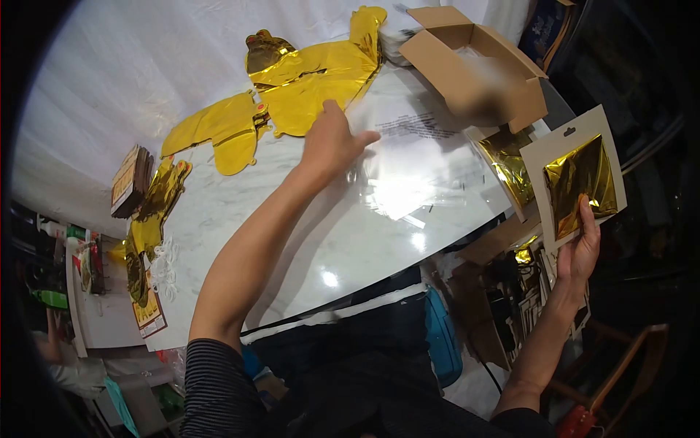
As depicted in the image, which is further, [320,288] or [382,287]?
[382,287]

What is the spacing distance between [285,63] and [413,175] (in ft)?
1.463

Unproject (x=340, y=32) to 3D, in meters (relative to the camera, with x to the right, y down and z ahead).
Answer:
(-0.036, -0.500, 0.478)

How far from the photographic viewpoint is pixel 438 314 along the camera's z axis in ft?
1.839

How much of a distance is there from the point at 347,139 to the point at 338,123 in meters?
0.029

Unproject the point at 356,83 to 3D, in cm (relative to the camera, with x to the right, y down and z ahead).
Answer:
(0.6, -26.9, 41.9)

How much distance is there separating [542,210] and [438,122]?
0.242 m

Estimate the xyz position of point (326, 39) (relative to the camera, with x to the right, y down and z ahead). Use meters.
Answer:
(-0.074, -0.479, 0.487)

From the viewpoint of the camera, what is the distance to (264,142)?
418mm

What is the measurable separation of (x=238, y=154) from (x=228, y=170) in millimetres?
39

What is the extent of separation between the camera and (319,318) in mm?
473

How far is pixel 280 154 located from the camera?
1.311ft

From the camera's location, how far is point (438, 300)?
1.871ft

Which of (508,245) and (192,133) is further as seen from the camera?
(508,245)

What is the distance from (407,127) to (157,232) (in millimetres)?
626

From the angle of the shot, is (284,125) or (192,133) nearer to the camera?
(284,125)

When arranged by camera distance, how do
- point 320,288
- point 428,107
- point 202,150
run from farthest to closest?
1. point 202,150
2. point 428,107
3. point 320,288

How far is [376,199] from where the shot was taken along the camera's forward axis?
34.5 centimetres

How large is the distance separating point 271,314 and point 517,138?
55.5 cm

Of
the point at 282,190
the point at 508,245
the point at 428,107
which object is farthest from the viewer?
the point at 508,245

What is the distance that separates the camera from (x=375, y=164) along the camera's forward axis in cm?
36.1

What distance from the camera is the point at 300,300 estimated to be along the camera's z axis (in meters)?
0.327

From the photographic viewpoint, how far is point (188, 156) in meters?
0.451
